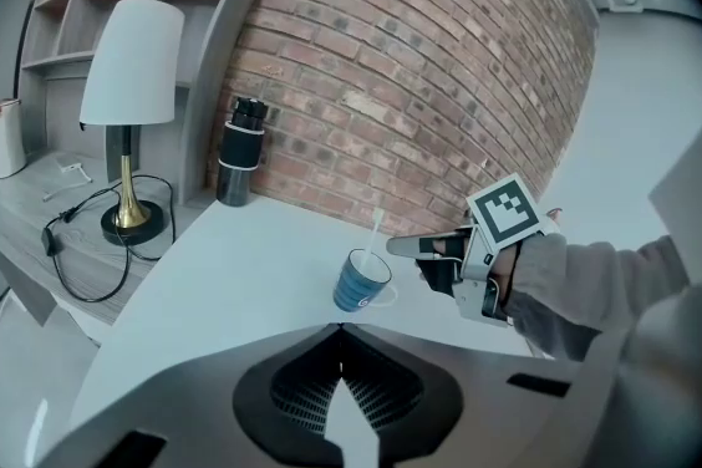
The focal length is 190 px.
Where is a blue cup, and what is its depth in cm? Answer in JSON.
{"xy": [360, 281], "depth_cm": 26.5}
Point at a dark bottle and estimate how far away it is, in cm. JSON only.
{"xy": [238, 151], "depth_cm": 35.0}
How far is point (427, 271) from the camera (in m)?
0.257
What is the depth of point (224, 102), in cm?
37.8
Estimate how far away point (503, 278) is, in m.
0.163
